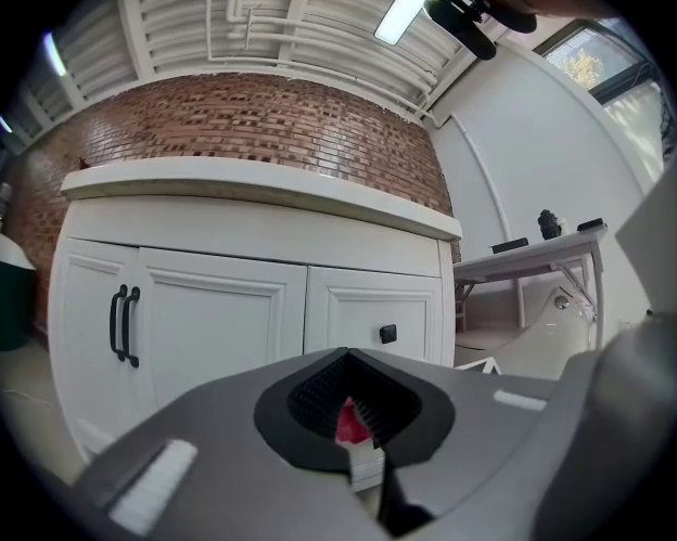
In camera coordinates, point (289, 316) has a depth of 22.6 centimeters.
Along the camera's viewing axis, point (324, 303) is 24.5 centimeters out.
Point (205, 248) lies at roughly 20.1 centimeters from the camera.
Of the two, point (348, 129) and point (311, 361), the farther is point (348, 129).
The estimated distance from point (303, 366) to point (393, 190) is 110.0 centimeters.
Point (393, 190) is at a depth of 95.0 centimeters.
